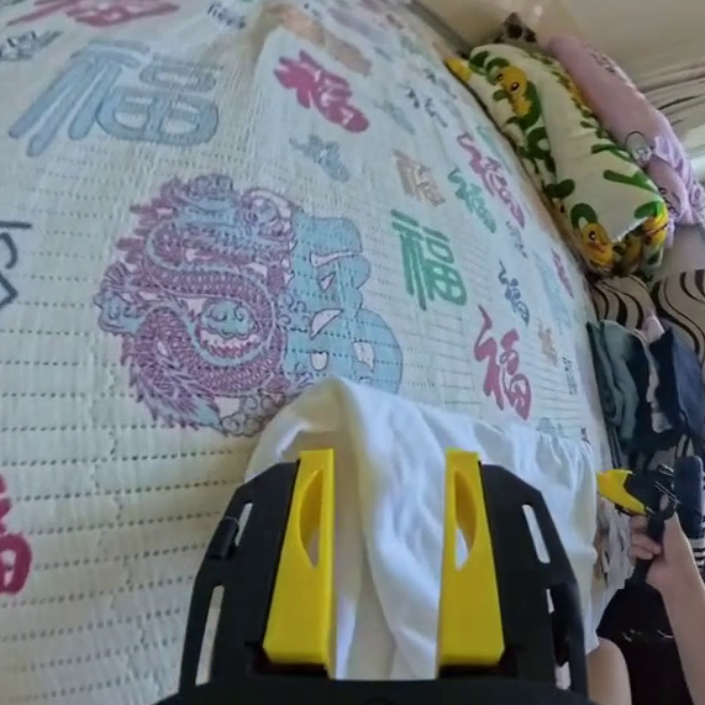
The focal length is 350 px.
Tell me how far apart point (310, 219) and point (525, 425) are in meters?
0.266

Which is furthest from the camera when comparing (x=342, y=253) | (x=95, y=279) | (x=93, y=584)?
(x=342, y=253)

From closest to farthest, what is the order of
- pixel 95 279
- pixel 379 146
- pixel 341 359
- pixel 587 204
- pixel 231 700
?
pixel 231 700 < pixel 95 279 < pixel 341 359 < pixel 379 146 < pixel 587 204

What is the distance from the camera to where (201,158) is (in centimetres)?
18.5

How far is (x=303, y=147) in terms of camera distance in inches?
9.80

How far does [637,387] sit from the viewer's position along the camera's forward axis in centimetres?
59.4

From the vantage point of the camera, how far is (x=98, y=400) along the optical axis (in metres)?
0.114

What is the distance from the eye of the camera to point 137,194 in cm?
15.4

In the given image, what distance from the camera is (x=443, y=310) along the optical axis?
0.917ft

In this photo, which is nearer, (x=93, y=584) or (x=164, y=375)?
(x=93, y=584)

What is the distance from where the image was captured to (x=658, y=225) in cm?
70.7

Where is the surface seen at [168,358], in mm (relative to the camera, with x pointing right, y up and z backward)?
(-78, 1, -138)

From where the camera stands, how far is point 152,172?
0.163 meters

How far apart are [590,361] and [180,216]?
2.468ft

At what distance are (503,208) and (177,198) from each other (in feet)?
1.570

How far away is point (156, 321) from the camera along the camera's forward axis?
140mm

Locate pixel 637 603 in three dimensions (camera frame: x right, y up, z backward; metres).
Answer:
(0.663, -0.534, -0.473)

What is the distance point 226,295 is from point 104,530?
0.115 m

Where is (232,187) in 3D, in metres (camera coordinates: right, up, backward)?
(-0.070, 0.099, -0.192)

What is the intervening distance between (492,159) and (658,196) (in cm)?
51.1

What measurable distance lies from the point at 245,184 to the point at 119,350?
12.5 centimetres

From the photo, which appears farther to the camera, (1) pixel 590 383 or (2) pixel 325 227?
(1) pixel 590 383

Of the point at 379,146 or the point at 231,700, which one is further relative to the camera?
the point at 379,146
